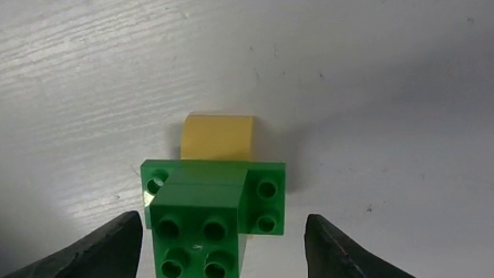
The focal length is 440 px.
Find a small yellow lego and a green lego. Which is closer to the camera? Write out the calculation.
Small yellow lego: at (219, 137), depth ~ 20.1 cm
Green lego: at (212, 223), depth ~ 15.4 cm
Compare the depths: 15.4 < 20.1
Closer to the camera: green lego
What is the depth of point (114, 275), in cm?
12.0
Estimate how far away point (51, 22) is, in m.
0.201
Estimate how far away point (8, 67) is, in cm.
21.1
